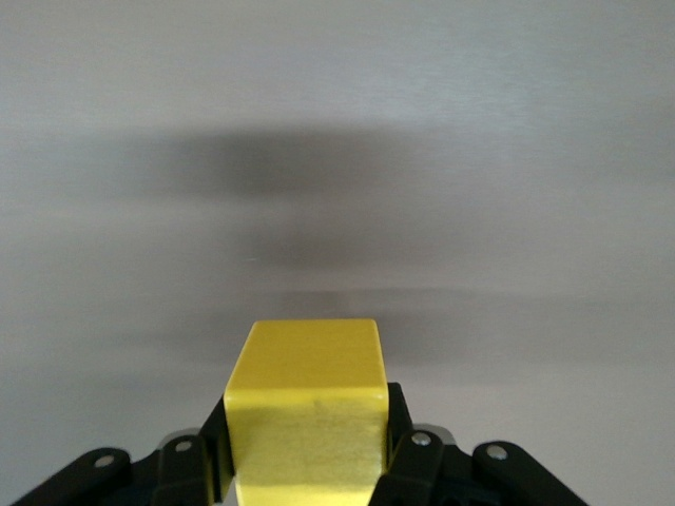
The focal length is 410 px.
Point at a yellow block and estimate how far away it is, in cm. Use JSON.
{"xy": [308, 401], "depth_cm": 12.9}
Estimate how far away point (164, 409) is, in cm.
22.8
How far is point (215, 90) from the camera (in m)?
0.179
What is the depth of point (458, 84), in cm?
17.3
